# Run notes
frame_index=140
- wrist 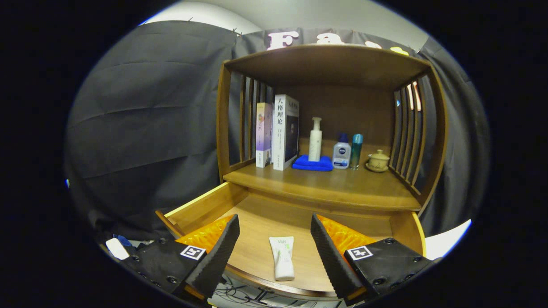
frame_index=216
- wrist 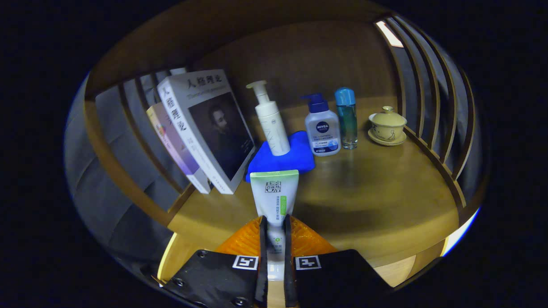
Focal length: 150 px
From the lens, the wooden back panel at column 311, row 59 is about 26cm away.
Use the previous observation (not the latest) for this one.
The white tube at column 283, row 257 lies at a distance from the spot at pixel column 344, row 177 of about 30cm.
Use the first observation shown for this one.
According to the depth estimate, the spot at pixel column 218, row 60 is 84cm from the camera.
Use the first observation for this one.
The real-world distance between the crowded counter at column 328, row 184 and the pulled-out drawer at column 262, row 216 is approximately 21cm.
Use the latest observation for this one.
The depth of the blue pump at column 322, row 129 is 25cm.
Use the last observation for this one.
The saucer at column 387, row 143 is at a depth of 23cm.
